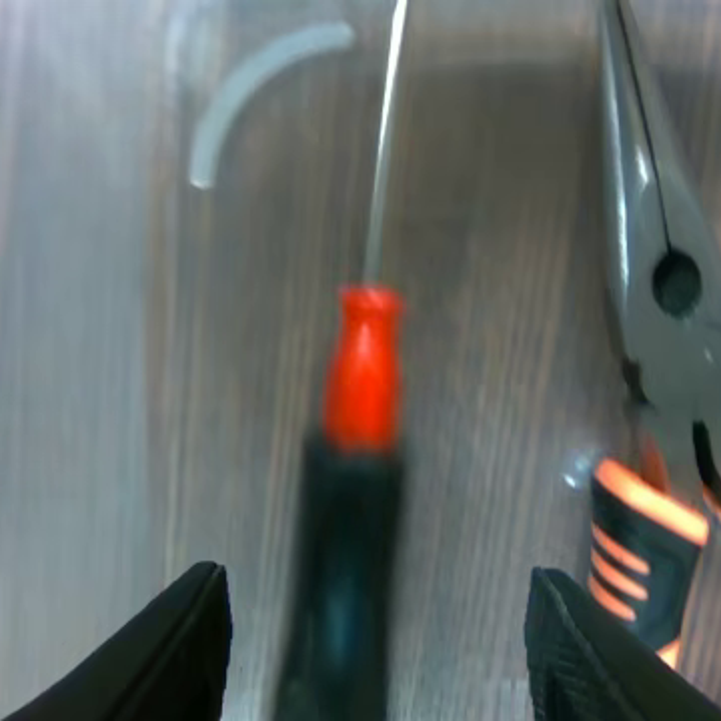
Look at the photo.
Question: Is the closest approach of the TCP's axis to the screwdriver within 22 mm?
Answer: no

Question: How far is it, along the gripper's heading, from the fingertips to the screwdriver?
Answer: It's 17 mm.

